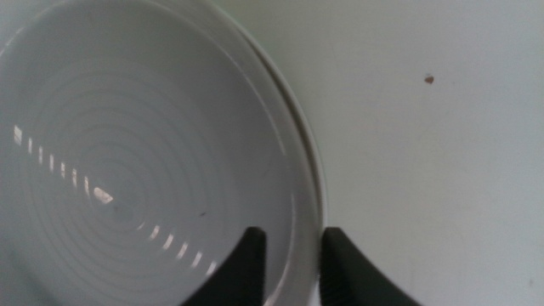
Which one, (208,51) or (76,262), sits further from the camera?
(76,262)

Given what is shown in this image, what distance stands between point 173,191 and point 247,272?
7.2cm

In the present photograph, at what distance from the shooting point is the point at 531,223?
131mm

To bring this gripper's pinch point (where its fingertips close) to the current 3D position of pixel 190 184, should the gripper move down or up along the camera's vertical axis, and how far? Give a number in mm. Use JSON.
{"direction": "up", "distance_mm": 21}

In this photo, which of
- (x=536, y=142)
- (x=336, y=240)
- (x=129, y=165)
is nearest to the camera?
(x=336, y=240)

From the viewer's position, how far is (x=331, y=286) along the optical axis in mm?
100

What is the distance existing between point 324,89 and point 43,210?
0.418 ft

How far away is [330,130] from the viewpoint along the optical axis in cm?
14.2

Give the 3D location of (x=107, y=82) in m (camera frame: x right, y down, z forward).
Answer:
(-0.062, -0.028, 0.151)

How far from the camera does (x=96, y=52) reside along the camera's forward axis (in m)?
0.150

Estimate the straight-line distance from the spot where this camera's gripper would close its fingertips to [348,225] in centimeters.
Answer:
3.5

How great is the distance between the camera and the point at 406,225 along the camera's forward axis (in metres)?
0.141

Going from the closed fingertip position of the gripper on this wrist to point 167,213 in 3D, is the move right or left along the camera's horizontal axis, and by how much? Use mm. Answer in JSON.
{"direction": "left", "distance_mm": 47}

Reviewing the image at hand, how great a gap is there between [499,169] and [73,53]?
164 mm

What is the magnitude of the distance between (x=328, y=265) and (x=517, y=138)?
83 mm

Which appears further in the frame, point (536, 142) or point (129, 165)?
point (129, 165)

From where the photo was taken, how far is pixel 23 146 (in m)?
0.161

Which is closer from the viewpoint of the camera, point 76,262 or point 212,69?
point 212,69

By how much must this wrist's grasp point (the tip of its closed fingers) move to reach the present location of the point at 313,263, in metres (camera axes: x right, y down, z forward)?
(0.010, 0.008, 0.024)

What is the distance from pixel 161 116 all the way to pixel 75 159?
0.043 m

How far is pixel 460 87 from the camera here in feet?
0.441

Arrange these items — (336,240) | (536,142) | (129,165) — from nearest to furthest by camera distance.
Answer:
(336,240) → (536,142) → (129,165)

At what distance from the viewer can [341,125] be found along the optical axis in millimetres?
142

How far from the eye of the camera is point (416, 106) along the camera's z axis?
0.452 ft

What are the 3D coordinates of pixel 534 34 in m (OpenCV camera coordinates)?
(0.090, -0.040, 0.129)

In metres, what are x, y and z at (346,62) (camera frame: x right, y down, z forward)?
(0.029, -0.034, 0.140)

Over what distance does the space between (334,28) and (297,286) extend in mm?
97
